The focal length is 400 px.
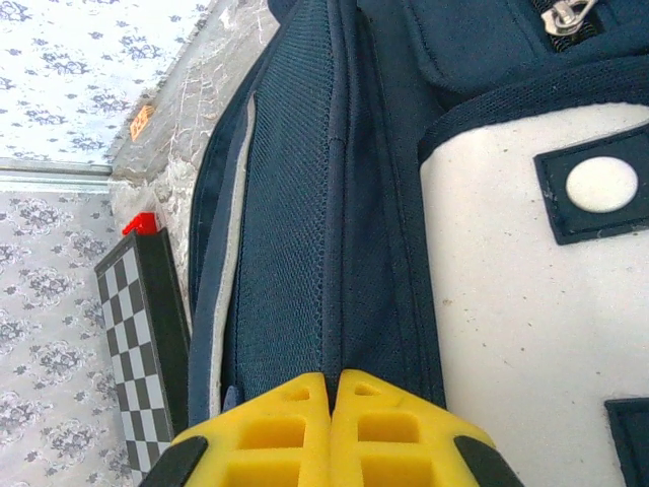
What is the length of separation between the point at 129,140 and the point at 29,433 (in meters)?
0.428

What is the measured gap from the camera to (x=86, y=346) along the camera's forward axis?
602mm

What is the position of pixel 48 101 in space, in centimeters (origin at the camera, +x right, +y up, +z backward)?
(-36.0, 18.4, -50.8)

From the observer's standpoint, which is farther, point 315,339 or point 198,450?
point 315,339

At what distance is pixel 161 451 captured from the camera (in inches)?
18.69

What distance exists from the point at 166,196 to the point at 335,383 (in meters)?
0.483

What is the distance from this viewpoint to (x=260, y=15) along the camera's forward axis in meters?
0.359

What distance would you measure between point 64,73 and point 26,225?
0.875 ft

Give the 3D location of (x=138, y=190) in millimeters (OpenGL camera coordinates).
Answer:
(-274, 79, -576)

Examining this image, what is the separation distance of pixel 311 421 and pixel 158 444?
0.504 metres

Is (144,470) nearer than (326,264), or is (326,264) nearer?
(326,264)

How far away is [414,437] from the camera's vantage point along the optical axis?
0.225 ft

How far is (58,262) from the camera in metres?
0.617

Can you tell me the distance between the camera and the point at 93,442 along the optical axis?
0.566 m

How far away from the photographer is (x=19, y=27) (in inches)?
15.75

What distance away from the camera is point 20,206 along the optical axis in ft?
1.999

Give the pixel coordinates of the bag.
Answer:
(294,203)

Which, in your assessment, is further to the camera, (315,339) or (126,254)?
(126,254)
